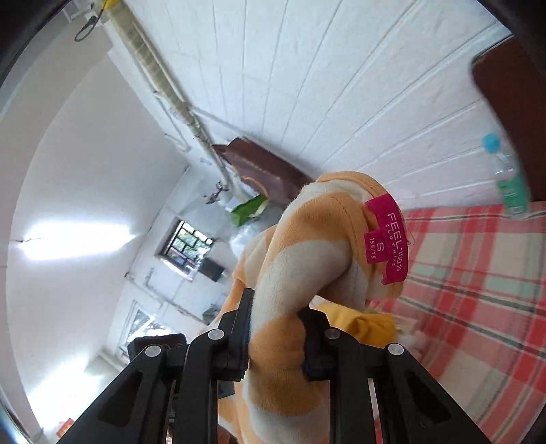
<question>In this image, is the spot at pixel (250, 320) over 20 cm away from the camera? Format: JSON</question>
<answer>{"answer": false}</answer>
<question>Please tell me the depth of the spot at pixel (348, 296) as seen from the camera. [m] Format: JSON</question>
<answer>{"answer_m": 0.09}</answer>
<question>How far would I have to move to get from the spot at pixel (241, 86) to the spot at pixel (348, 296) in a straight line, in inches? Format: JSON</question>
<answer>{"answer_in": 22}</answer>
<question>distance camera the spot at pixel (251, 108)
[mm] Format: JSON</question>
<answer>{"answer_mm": 516}</answer>
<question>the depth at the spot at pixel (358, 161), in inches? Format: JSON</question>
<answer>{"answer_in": 18}</answer>
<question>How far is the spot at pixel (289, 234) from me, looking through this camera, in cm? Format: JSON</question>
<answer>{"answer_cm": 8}</answer>
